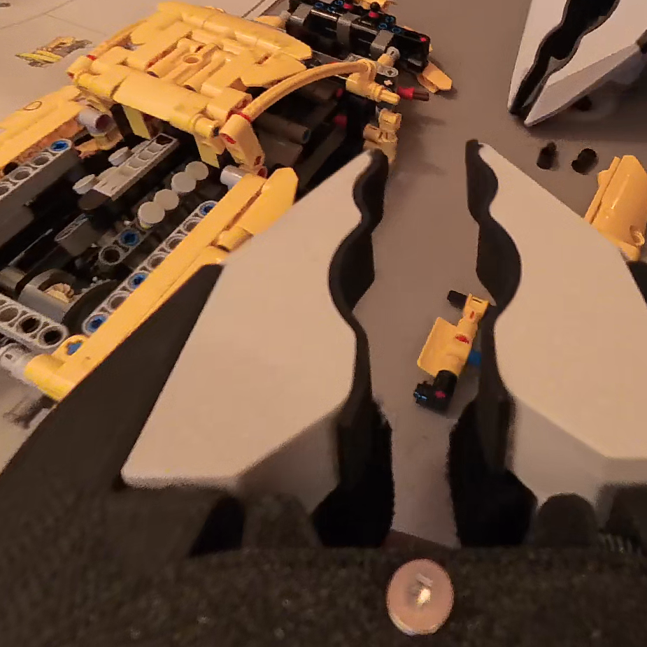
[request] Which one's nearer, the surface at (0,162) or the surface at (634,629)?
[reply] The surface at (634,629) is nearer the lens.
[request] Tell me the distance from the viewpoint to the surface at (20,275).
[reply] 216 mm.
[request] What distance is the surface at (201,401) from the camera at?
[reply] The surface at (201,401) sits about 80 mm away.
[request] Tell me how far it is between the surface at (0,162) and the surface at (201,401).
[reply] They're about 170 mm apart.
